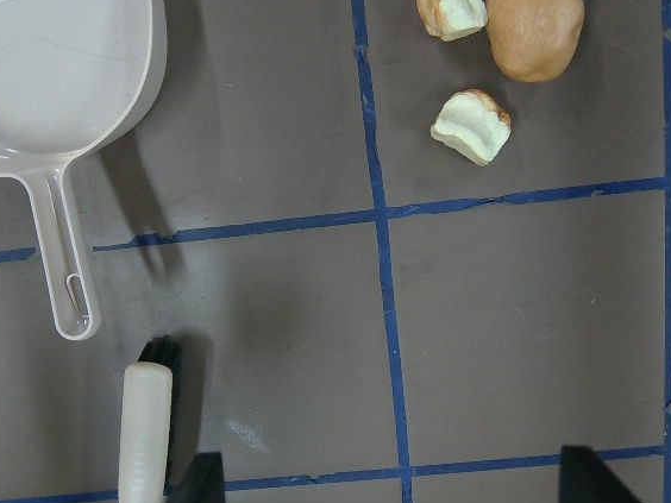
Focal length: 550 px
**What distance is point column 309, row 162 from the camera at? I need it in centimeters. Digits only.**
45.8

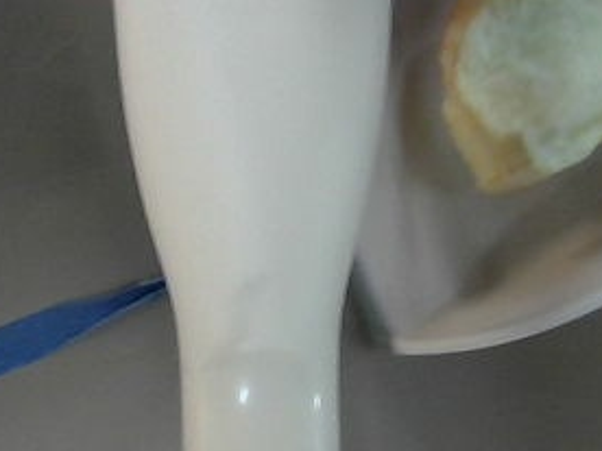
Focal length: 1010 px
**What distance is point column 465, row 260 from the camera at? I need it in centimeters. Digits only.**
24.2

